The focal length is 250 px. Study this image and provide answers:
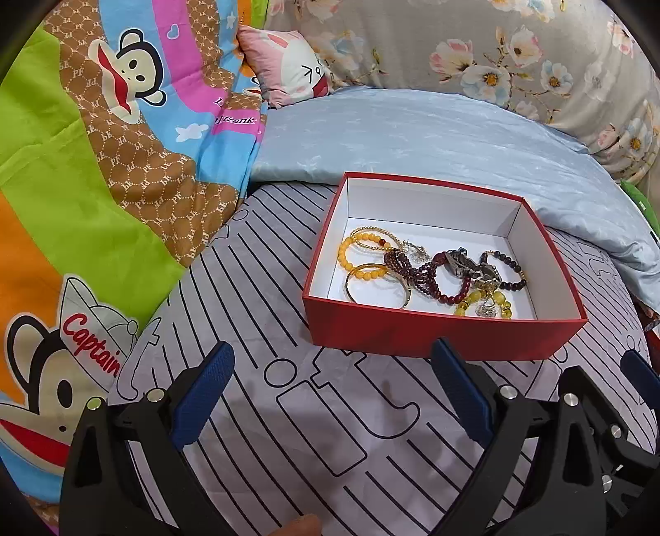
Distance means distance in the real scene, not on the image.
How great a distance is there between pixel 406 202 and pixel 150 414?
29.9 cm

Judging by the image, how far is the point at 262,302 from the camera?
23.0cm

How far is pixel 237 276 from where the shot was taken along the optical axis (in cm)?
25.4

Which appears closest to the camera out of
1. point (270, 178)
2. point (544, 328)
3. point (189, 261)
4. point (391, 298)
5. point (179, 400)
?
point (179, 400)

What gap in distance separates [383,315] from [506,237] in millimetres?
254

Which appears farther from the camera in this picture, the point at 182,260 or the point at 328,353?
the point at 182,260

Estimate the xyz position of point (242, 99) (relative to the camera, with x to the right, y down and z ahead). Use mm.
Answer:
(-225, -431, 520)

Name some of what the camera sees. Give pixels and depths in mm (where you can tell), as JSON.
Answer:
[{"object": "striped grey sheet", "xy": [322, 417], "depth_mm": 159}, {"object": "red box", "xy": [437, 332]}]

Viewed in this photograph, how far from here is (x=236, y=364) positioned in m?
0.19

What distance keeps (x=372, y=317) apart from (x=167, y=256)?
0.29m

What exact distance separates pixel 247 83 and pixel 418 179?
0.64 meters

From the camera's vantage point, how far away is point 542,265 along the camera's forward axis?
196 mm

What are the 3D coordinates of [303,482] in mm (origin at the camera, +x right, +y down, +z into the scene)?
(-18, 144, 125)

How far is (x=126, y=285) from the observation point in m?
0.20

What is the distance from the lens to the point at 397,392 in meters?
0.17

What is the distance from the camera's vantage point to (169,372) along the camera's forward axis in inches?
7.01

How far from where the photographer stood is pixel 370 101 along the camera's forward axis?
2.316 feet

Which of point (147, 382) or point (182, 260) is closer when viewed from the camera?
point (147, 382)
